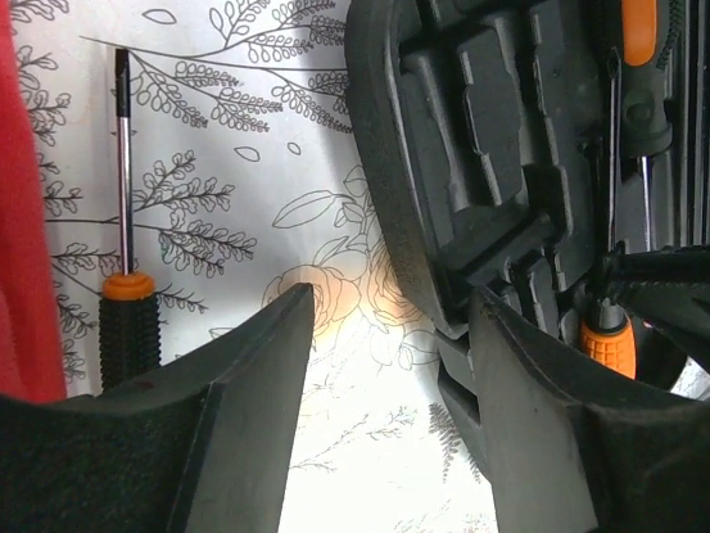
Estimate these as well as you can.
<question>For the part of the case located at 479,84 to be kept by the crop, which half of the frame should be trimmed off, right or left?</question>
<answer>left</answer>
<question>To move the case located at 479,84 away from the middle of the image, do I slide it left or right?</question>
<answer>right</answer>
